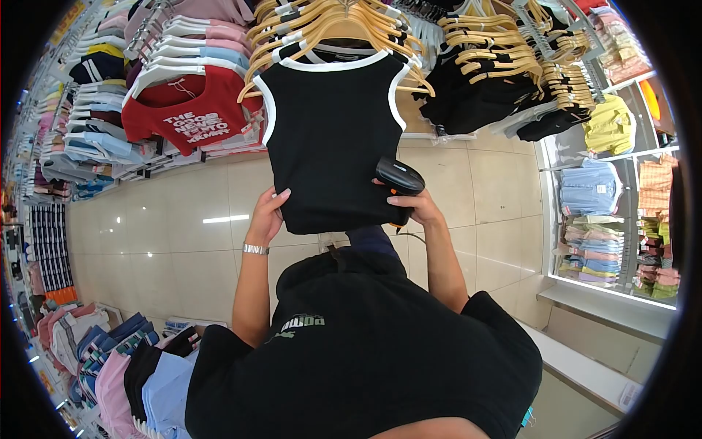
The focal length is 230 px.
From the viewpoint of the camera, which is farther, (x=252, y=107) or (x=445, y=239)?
(x=252, y=107)

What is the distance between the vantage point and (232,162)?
130.5 centimetres

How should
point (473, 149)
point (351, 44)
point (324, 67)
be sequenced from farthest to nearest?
1. point (473, 149)
2. point (351, 44)
3. point (324, 67)

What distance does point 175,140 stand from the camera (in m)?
0.591

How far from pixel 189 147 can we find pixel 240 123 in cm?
24.8

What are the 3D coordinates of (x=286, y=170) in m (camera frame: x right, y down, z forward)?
(-0.115, -0.096, 0.434)

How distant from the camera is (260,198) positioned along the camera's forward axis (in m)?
0.452

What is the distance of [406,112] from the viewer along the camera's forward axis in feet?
4.020

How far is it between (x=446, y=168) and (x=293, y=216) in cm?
130.0

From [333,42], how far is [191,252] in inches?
56.86

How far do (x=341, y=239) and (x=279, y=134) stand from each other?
3.153 ft

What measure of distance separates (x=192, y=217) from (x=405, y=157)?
146.6cm

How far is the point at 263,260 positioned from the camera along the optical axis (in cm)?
45.0

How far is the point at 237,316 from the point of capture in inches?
15.25

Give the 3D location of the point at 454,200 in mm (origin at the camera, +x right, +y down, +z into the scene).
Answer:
(788, -126, 1451)

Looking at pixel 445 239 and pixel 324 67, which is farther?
pixel 445 239

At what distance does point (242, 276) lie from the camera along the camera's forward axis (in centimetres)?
41.8

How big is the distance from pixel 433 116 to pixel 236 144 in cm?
91.2

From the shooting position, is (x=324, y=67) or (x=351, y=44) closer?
(x=324, y=67)

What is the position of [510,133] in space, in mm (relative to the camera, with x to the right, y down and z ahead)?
(855, -432, 853)

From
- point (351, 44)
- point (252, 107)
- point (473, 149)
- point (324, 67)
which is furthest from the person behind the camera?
point (473, 149)

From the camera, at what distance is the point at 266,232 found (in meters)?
0.448

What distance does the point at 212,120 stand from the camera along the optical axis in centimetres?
59.1
